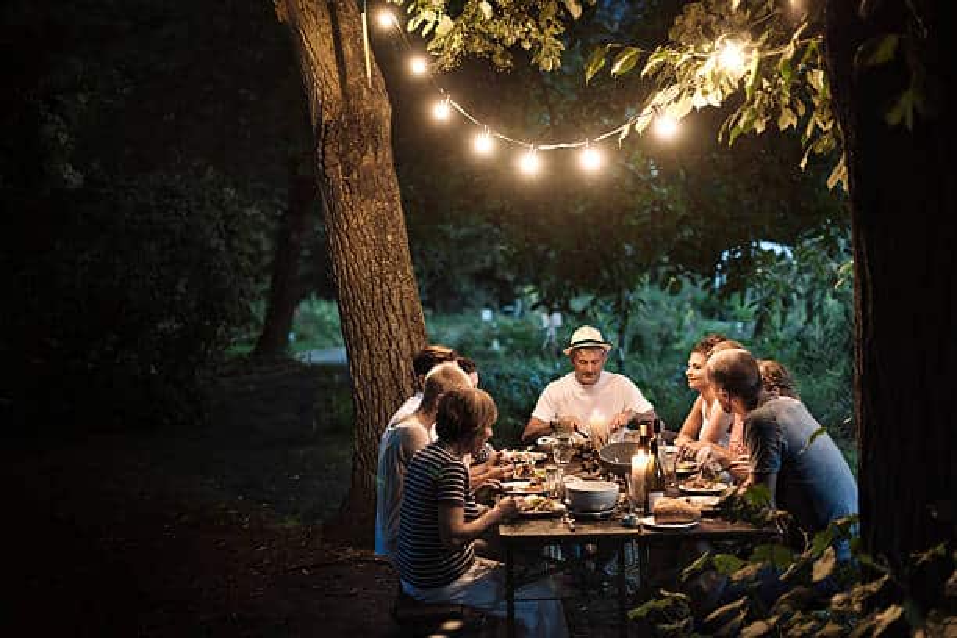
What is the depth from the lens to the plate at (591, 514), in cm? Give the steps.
Edge pixels: (568, 515), (614, 514)
Actual size across the view ≈ 20.1 cm
Apparent size = √((614 − 568)² + (515 − 514)²) = 46 px
Focal length ≈ 970 px
Distance from the camera = focal length × actual size / apparent size = 970 × 20.1 / 46 = 423.8 cm
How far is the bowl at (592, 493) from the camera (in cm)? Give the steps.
Edge pixels: (565, 495), (619, 495)
Actual size across the view ≈ 23.6 cm
Apparent size = 619 − 565 = 54 px
Distance from the camera = focal length × actual size / apparent size = 970 × 23.6 / 54 = 423.9 cm
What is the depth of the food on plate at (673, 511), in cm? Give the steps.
Edge pixels: (652, 511), (701, 511)
Actual size across the view ≈ 20.6 cm
Apparent size = 701 − 652 = 49 px
Distance from the camera = focal length × actual size / apparent size = 970 × 20.6 / 49 = 407.8 cm
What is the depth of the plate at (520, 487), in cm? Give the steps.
Edge pixels: (502, 488), (544, 488)
Actual size across the view ≈ 21.8 cm
Apparent size = 544 − 502 = 42 px
Distance from the camera = focal length × actual size / apparent size = 970 × 21.8 / 42 = 503.5 cm
